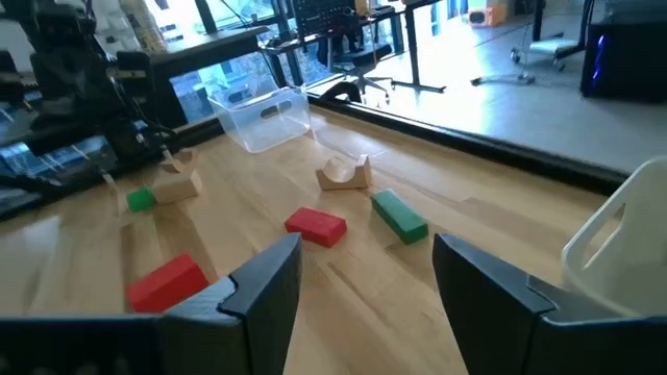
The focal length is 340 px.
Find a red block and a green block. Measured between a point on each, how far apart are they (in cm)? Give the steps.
Red block: at (320, 227), depth ≈ 34.0 cm
Green block: at (401, 218), depth ≈ 32.6 cm
Offset across the image ≈ 8.0 cm
Depth offset = 34.0 − 32.6 = 1.4 cm
Distance = √(offset across the image² + depth offset²) = √(8.0² + 1.4²) = 8.1 cm
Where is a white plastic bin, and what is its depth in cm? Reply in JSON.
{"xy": [619, 279], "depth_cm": 23.4}
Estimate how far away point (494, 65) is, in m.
3.49
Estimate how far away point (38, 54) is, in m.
0.41
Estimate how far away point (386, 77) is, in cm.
364.0
